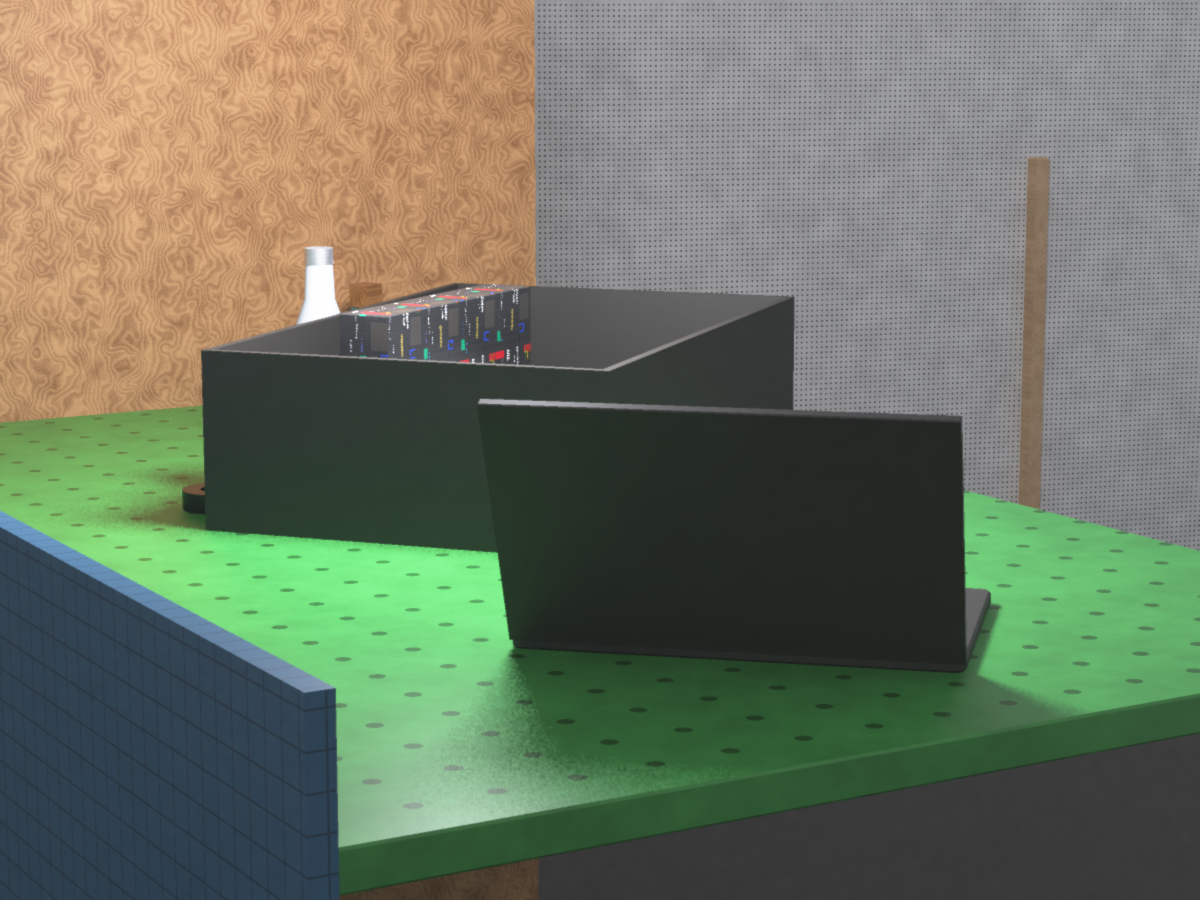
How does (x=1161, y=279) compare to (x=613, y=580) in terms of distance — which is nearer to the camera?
(x=613, y=580)

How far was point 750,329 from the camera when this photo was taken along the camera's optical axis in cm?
272.0

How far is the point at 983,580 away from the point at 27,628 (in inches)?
32.01

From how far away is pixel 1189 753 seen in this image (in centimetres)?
469.4

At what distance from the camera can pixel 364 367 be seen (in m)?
2.396

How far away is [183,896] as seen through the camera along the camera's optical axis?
1.726 metres

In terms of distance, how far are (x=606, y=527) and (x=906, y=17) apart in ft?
11.366

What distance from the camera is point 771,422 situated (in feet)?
6.144

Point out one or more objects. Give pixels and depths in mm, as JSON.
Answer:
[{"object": "laptop", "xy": [732, 533], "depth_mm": 1934}]

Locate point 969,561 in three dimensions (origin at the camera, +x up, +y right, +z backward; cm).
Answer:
(-9.9, 32.7, -234.4)

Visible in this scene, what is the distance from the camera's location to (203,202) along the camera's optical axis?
3.180 m

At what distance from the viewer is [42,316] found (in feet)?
10.167

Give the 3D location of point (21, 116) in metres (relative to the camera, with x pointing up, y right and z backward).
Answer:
(0.384, -0.666, -3.051)

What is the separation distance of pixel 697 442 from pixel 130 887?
0.502 m

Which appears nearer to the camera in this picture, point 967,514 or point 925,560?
point 925,560

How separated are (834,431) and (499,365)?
550 mm

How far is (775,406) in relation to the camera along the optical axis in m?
2.826

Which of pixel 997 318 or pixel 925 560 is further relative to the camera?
pixel 997 318
